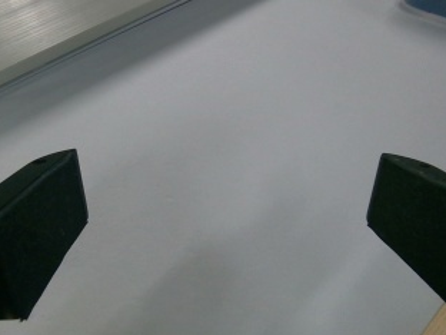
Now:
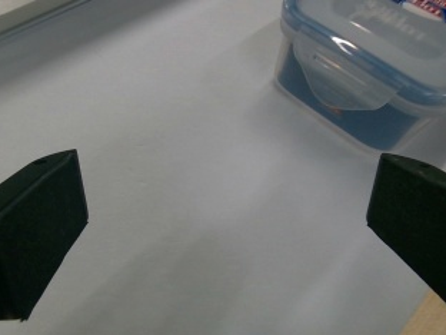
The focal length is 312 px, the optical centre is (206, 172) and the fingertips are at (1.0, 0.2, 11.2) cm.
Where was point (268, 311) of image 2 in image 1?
[276, 319]
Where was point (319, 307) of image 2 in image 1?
[327, 316]
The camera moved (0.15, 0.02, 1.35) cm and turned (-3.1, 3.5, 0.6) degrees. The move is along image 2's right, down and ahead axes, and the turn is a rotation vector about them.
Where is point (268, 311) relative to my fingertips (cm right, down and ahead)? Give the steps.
Match in image 1: (276, 319)
Lens distortion: small
Corrected for the turn = (276, 319) rotated by (3.1, -3.5, -0.6) degrees = (256, 297)
Disparity in y = 297 - 311 = -14 px
Pixels from centre = 297 - 172 = 125 px
Depth = (focal length * move down - pixels from centre * move ahead) / disparity = (312 * 0.02 - 125 * 1.35) / (-14) = (6.24 - 168.75) / (-14) = -162.51 / (-14) = 11.6 cm
Right of the camera = (x - centre x) * depth / focal length = (268 - 206) * 11.6 / 312 = 2.3 cm
Down from the camera = (y - centre y) * depth / focal length = (311 - 172) * 11.6 / 312 = 5.2 cm
From the fingertips = (right, down, depth) - fingertips = (2.3, 5.2, 11.6) - (1.0, 0.2, 11.2) = (1.3, 5.0, 0.4) cm
Is that point where the fingertips would close? no
